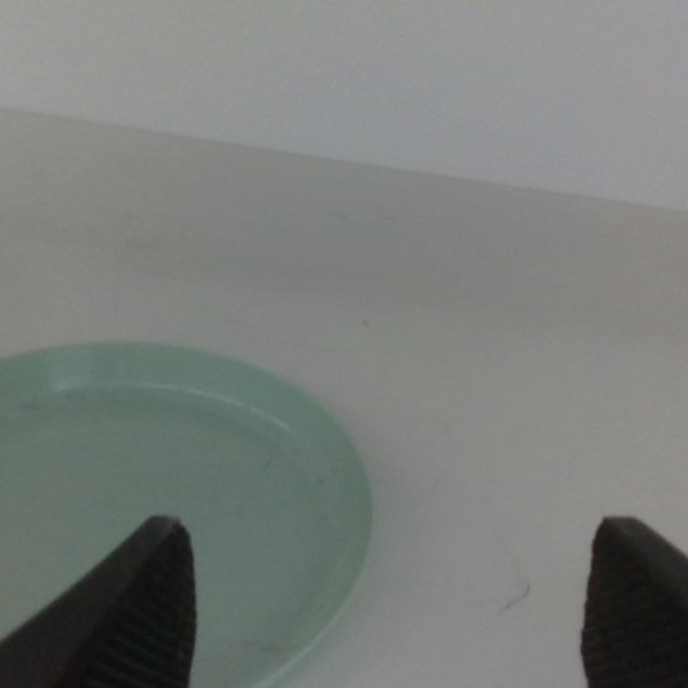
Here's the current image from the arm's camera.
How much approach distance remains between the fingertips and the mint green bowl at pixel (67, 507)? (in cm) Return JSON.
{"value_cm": 17.6}

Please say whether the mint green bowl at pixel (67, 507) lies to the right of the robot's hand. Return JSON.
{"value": false}

